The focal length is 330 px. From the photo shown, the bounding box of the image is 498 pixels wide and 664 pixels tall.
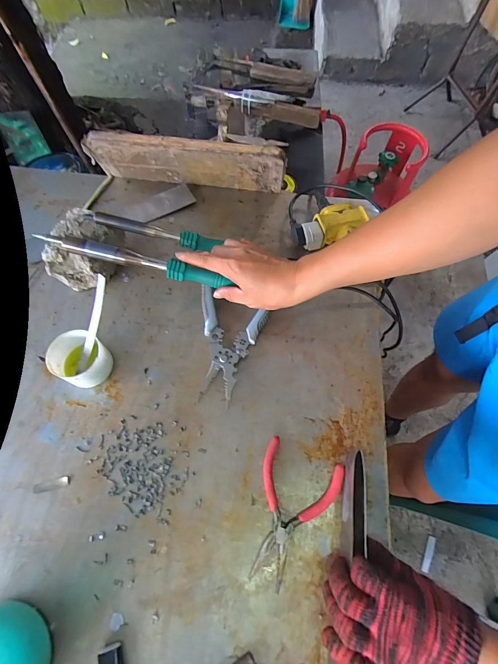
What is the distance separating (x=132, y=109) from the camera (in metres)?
1.672

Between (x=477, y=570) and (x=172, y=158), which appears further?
(x=477, y=570)

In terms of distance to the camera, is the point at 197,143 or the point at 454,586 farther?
the point at 454,586

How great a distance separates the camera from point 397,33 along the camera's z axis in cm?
191.9

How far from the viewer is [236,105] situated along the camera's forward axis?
33.23 inches

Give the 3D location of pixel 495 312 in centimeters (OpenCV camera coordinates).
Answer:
(37.8, -3.0, 50.0)

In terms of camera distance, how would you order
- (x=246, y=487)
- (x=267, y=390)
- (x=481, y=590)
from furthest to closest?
1. (x=481, y=590)
2. (x=267, y=390)
3. (x=246, y=487)

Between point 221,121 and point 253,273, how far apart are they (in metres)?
0.635

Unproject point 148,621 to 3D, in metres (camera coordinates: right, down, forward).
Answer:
(-0.107, 0.307, 0.345)

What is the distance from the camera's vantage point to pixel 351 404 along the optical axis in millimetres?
443

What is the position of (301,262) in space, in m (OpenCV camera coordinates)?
(0.066, -0.087, 0.409)

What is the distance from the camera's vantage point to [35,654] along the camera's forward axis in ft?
0.993

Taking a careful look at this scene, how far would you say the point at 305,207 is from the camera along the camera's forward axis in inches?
23.37

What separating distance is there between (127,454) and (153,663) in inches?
8.17

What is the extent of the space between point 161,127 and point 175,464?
1.790 m

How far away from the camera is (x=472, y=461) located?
0.519 meters

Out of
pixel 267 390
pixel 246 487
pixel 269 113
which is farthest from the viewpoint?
pixel 269 113

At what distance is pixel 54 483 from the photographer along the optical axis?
398 mm

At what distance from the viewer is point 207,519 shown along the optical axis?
0.385 meters

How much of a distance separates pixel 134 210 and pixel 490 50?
8.307 feet

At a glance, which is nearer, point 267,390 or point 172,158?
point 267,390

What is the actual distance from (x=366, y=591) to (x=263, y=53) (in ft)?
4.528

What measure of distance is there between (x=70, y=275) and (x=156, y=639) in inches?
18.24
